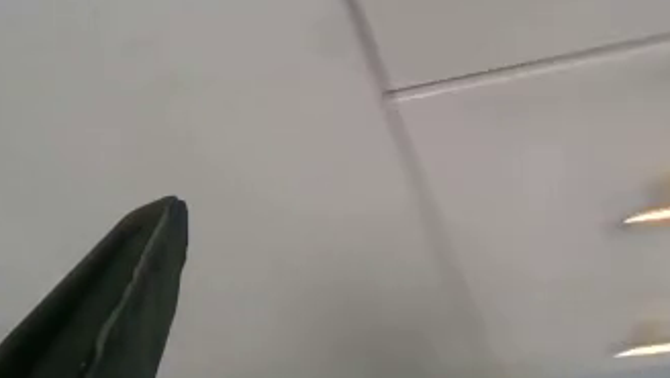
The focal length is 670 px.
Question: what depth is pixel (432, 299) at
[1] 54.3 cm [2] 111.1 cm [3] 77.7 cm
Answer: 1

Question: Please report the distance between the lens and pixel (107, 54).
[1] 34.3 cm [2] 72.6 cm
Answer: 1

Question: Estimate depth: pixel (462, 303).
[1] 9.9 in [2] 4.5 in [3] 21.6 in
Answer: 3

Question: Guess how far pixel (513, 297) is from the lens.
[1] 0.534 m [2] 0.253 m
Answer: 1

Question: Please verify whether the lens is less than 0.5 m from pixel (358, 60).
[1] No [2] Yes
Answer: 2

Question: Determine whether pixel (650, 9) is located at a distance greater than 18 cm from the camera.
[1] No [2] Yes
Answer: 2

